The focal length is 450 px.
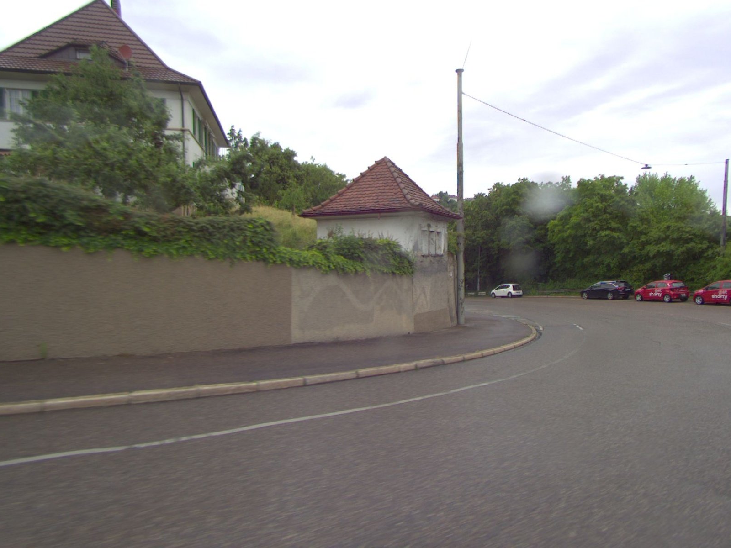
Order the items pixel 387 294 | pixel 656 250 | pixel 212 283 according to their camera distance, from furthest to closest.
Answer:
pixel 656 250 → pixel 387 294 → pixel 212 283

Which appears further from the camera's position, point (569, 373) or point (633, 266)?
point (633, 266)

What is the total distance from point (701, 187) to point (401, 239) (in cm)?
6736

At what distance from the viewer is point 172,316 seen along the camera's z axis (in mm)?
8363

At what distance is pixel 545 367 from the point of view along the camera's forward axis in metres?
8.94

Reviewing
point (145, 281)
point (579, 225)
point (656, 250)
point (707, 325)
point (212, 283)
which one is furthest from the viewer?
point (579, 225)

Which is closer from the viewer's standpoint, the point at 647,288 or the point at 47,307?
the point at 47,307

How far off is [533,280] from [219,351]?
154 feet

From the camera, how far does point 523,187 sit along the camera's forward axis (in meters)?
50.2

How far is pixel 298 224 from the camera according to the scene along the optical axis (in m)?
19.4

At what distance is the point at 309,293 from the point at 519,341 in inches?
264

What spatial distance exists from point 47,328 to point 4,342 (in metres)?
0.54

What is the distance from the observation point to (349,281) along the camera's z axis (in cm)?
1169

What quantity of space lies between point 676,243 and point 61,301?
39901 millimetres

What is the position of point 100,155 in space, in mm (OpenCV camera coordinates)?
(-6064, -2615, 10574)

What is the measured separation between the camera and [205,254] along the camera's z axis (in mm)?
8758

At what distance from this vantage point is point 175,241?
847 centimetres

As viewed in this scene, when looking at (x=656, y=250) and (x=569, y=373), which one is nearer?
(x=569, y=373)

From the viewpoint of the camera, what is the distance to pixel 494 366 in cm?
893

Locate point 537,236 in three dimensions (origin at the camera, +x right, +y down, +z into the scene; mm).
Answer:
(18971, -3967, 48898)

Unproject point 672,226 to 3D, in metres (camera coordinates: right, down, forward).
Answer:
(24.36, -3.64, 34.85)

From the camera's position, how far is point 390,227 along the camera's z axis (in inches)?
559

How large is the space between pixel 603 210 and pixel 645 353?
3501cm
